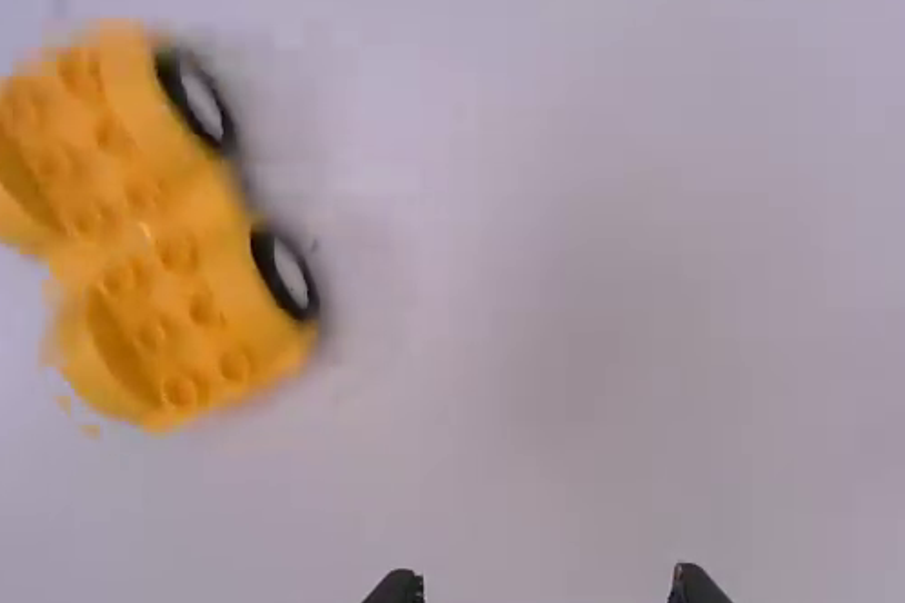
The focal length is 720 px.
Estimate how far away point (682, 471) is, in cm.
20.9
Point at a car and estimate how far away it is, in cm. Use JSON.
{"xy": [97, 157], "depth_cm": 17.1}
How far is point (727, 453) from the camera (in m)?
0.208
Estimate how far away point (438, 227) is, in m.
0.196
